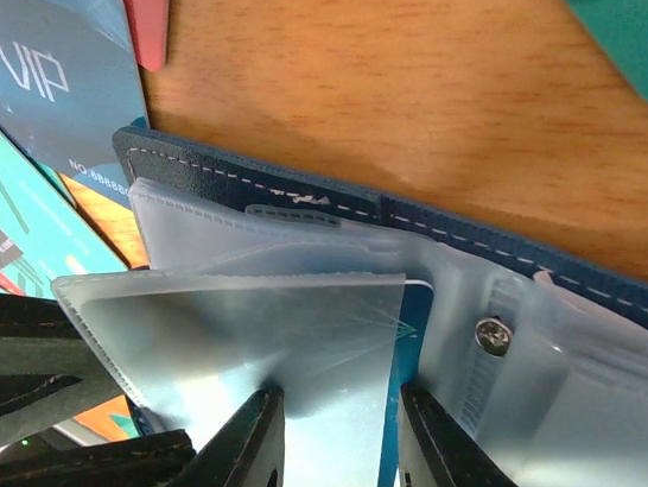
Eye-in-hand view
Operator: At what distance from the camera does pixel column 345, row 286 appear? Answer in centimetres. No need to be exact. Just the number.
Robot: 7
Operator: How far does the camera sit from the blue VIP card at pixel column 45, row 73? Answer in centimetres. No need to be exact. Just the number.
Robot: 10
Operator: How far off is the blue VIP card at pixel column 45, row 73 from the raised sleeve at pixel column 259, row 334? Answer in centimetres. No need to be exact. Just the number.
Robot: 7
